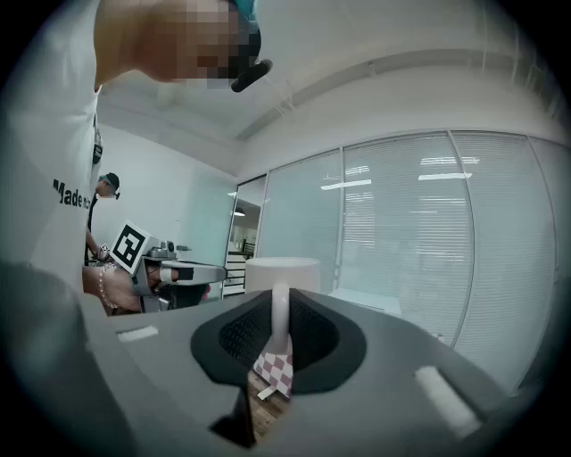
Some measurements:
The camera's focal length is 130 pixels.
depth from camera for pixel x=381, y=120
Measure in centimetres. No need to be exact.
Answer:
112
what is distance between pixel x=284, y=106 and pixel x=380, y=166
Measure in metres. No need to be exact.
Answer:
2.19
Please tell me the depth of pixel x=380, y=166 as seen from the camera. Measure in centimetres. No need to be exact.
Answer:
112
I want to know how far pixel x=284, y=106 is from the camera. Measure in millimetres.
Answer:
2096
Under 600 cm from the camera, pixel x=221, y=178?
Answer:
Yes.
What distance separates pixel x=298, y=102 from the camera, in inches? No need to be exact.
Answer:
79
